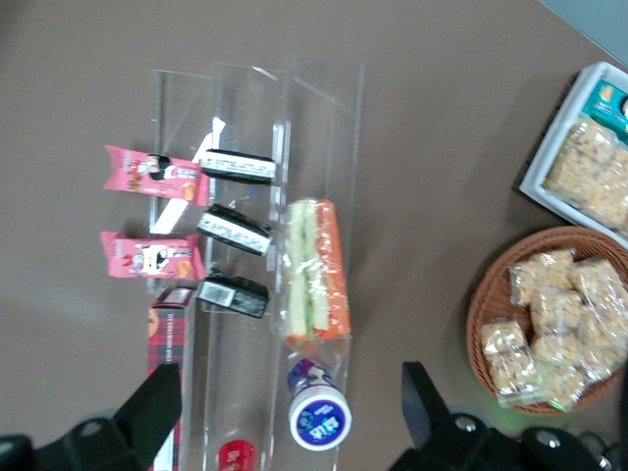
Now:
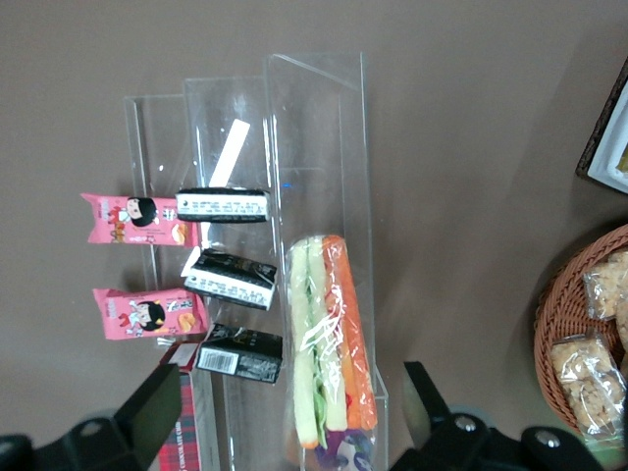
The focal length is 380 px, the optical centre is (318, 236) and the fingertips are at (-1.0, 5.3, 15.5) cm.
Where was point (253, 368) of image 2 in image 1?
[245, 303]
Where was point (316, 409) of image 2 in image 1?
[306, 314]
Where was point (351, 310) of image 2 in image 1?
[336, 254]
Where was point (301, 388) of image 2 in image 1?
[296, 299]
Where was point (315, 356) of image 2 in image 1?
[307, 280]
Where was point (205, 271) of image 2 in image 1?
[217, 217]
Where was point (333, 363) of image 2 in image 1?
[320, 285]
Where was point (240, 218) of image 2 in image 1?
[252, 177]
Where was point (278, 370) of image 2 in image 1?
[265, 306]
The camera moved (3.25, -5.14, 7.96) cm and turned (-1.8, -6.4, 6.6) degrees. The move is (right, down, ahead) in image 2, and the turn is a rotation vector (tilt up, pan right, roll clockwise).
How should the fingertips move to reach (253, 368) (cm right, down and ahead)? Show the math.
In image 1: (245, 303)
Lens distortion: small
With the camera's turn undone = (245, 303) rotated by (1.8, 6.4, -6.6) degrees = (296, 295)
Parallax in y = 295 - 368 = -73 px
Pixels from centre = 295 - 236 = 59 px
Depth = (focal length * move down - pixels from centre * move ahead) / parallax = (380 * (-5.14) - 59 * 7.96) / (-73) = (-1953.2 - 469.64) / (-73) = -2422.84 / (-73) = 33.2 cm
Right of the camera: about -5.7 cm
Down from the camera: about 11.7 cm
Offset = (right, down, depth) - fingertips = (-5.7, 11.7, 33.2) - (-1.0, 5.3, 15.5) = (-4.7, 6.4, 17.7) cm
Between the fingers? no
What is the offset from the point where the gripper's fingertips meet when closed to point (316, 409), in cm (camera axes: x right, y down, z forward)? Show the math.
In image 1: (306, 314)
Lens distortion: small
With the camera's turn undone = (306, 314) rotated by (1.8, 6.4, -6.6) degrees = (357, 300)
Parallax in y = 300 - 409 = -109 px
Pixels from centre = 300 - 236 = 64 px
Depth = (focal length * move down - pixels from centre * move ahead) / parallax = (380 * (-5.14) - 64 * 7.96) / (-109) = (-1953.2 - 509.44) / (-109) = -2462.64 / (-109) = 22.6 cm
Right of the camera = (x - centre x) * depth / focal length = (316 - 318) * 22.6 / 380 = -0.1 cm
Down from the camera = (y - centre y) * depth / focal length = (409 - 236) * 22.6 / 380 = 10.3 cm
Offset = (right, down, depth) - fingertips = (-0.1, 10.3, 22.6) - (-1.0, 5.3, 15.5) = (0.9, 5.0, 7.1) cm
Between the fingers? no
